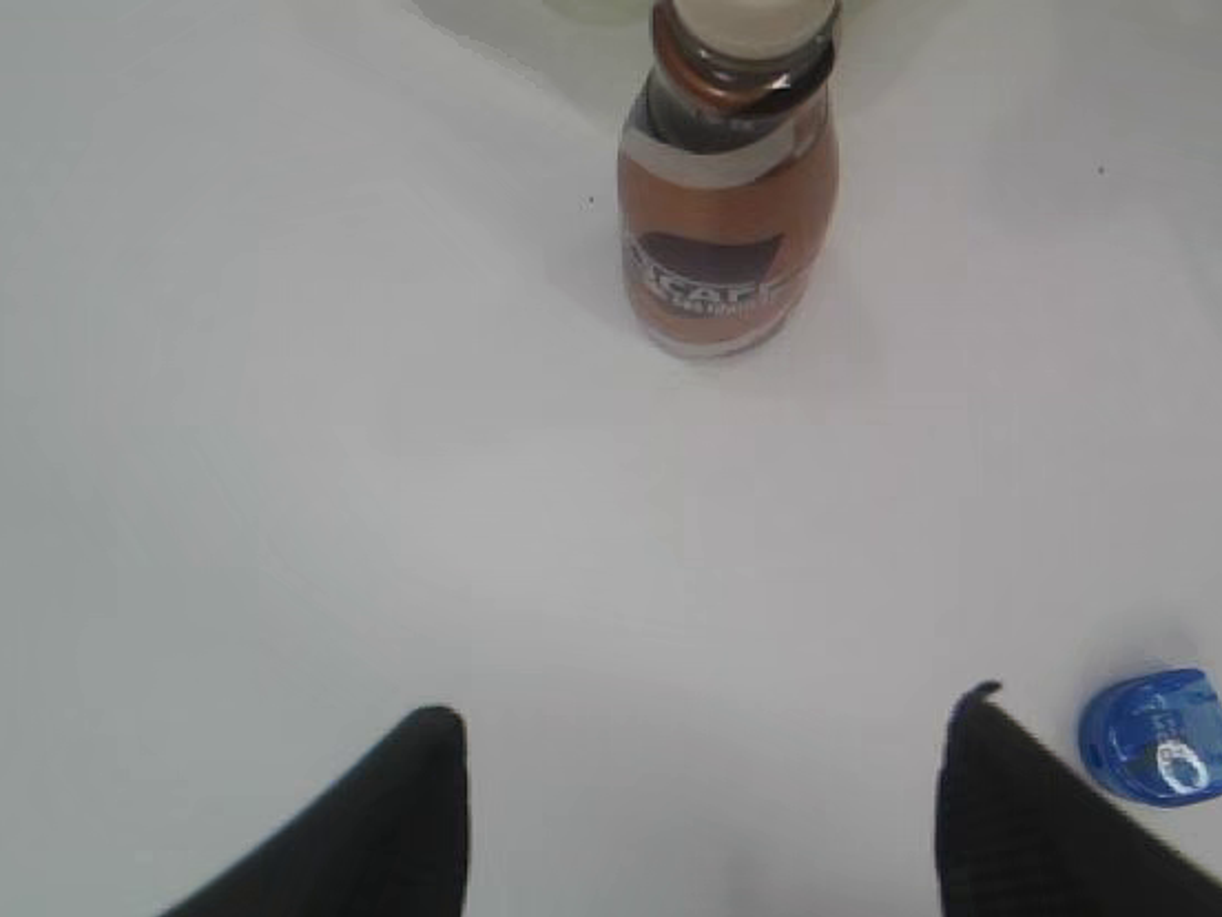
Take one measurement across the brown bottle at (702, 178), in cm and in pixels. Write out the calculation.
Real span ~ 5.3 cm
Edges: (618, 177), (837, 180)
Span in the image = sqrt((837 - 618)**2 + (180 - 177)**2) = 219 px
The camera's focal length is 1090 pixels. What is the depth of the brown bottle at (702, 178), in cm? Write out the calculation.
Depth = focal length * real span / span in the image = 1090 * 5.3 / 219 = 26.4 cm
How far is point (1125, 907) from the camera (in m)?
0.08
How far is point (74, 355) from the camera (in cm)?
34.2
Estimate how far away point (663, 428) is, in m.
0.34
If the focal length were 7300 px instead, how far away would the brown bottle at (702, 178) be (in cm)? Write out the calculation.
Depth = focal length * real span / span in the image = 7300 * 5.3 / 219 = 176.7 cm
